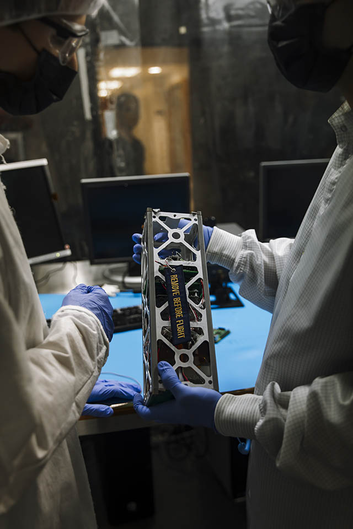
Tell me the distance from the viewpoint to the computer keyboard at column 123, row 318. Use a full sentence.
The depth of the computer keyboard at column 123, row 318 is 1.74 m.
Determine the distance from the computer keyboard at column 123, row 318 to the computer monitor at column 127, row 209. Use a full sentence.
The segment joining the computer keyboard at column 123, row 318 and the computer monitor at column 127, row 209 has a length of 0.46 m.
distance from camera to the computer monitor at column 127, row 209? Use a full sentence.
The estimated depth of the computer monitor at column 127, row 209 from the camera is 2.01 m.
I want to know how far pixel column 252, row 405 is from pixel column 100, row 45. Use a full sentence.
Pixel column 100, row 45 lies at a distance from pixel column 252, row 405 of about 2.19 m.
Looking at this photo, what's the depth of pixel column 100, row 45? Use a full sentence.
From the viewpoint of this photo, pixel column 100, row 45 is 2.76 m away.
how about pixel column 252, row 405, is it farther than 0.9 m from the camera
Yes
